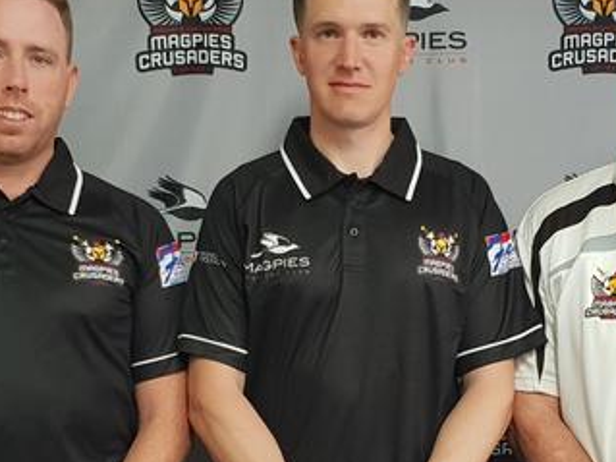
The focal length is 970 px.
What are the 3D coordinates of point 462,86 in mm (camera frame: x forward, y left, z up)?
(2361, -377, 353)

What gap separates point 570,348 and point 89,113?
127 cm

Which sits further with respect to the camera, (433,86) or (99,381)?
(433,86)

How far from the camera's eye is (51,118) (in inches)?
70.1

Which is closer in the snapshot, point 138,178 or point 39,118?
point 39,118

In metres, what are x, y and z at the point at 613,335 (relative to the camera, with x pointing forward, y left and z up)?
(1.75, -0.56, -0.19)

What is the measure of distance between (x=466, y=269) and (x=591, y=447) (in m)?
0.40

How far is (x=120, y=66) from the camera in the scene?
2366mm

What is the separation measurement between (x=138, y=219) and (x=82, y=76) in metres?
0.63

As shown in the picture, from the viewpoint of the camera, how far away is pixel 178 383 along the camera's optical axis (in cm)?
183

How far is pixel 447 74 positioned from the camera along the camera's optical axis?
2361mm

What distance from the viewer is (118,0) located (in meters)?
2.36

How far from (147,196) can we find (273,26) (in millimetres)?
512

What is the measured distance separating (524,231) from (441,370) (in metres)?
0.36

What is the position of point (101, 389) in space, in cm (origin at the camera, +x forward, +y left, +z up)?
(178, 37, -29)

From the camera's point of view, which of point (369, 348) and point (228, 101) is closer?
point (369, 348)

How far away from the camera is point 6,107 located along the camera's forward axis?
5.67 ft

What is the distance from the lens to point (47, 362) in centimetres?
173

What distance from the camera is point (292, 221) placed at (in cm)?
181

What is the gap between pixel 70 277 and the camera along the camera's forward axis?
5.80 feet

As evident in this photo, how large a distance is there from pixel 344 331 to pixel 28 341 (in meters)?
0.56
